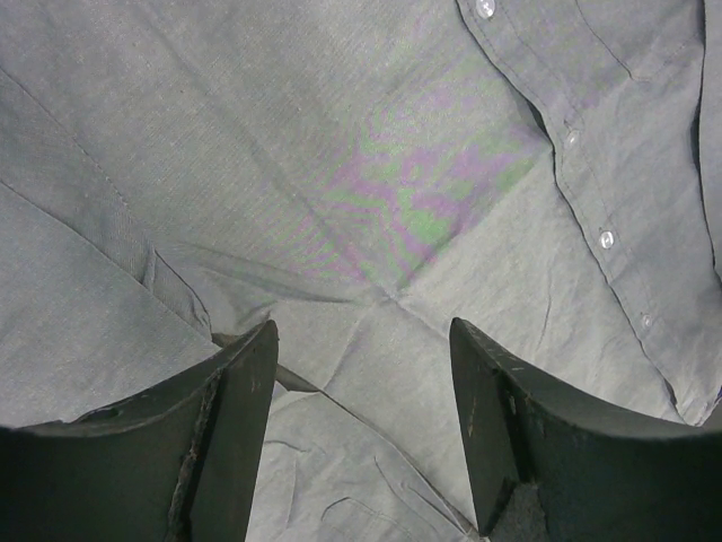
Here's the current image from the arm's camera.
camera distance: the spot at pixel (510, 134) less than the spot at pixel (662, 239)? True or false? true
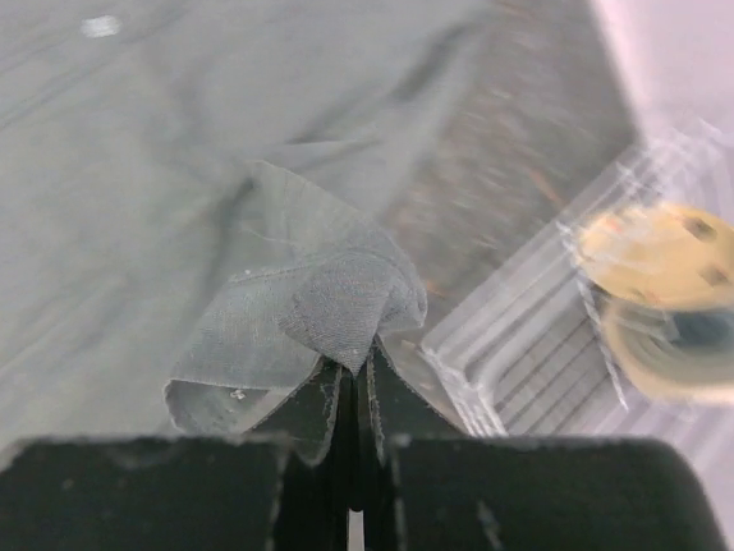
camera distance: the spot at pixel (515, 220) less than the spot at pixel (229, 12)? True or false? false
